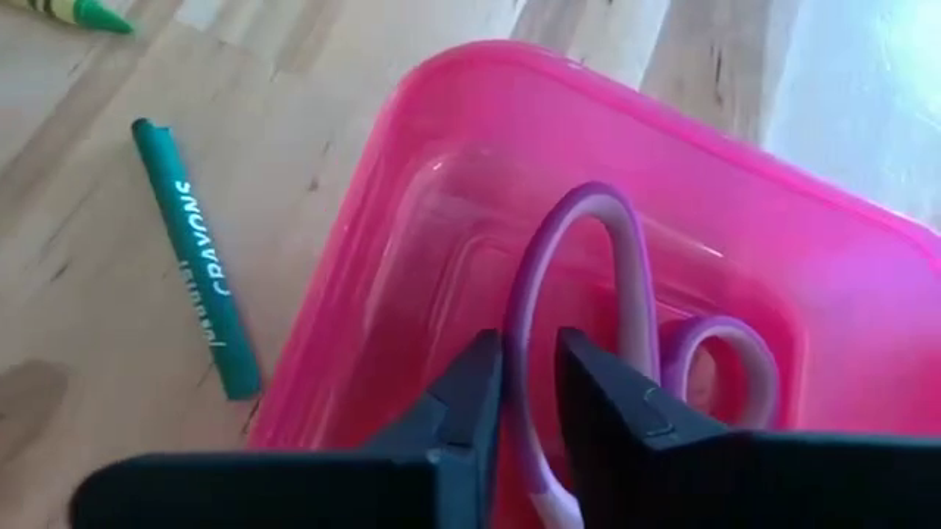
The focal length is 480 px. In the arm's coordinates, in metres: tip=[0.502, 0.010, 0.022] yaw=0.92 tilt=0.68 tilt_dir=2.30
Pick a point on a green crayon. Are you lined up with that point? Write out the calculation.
Green crayon: pixel (196, 257)
Going straight down, the gripper lands at: (524, 349)
Offset right in the image ≈ -0.078 m
Offset up in the image ≈ 0.021 m
Image right, in the arm's axes = (cos(yaw), sin(yaw)) = (cos(0.92), sin(0.92)) = (0.606, 0.796)
Image up, in the arm's axes = (-sin(yaw), cos(yaw)) = (-0.796, 0.606)
Move = offset right × image right + offset up × image up = -0.078 × (0.606, 0.796) + 0.021 × (-0.796, 0.606) = (-0.064, -0.049) m
Goal = tip + move = (0.502, 0.010) + (-0.064, -0.049) = (0.438, -0.039) m
Distance to move = √((-0.064)² + (-0.049)²) = 0.081 m
Lined up (within 0.02 m)? 0.081 ≥ 0.02, so no
